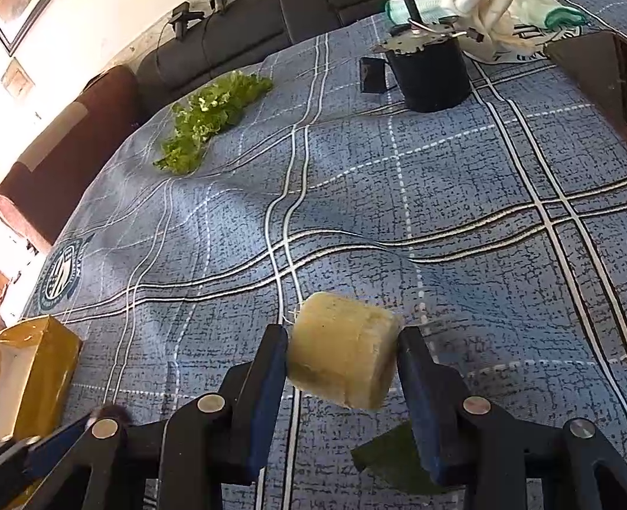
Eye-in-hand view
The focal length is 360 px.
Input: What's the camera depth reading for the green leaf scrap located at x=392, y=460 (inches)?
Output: 4.5 inches
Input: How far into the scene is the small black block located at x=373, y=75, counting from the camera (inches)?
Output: 11.0 inches
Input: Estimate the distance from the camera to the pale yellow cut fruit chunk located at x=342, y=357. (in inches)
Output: 4.2 inches
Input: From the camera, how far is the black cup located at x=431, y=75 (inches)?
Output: 8.8 inches
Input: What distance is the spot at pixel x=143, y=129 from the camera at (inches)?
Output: 22.8 inches
